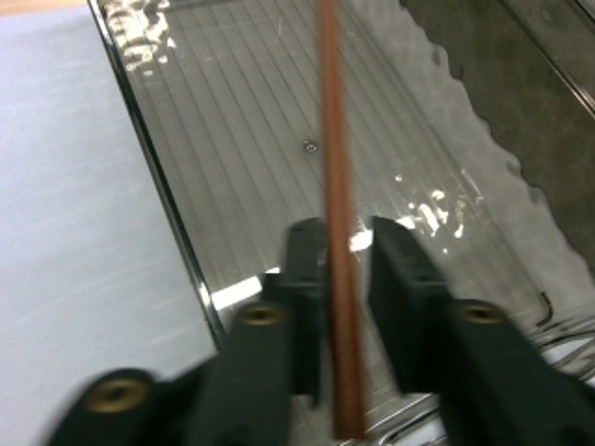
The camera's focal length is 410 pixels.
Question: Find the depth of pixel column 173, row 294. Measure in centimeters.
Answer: About 17.3 centimeters

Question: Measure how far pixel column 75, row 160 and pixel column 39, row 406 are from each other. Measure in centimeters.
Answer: About 10.6 centimeters

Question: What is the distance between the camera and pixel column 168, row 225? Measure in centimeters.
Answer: About 18.5 centimeters

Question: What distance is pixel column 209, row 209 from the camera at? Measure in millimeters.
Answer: About 190 millimeters

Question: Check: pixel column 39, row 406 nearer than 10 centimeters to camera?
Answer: No

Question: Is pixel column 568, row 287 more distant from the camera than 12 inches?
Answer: No

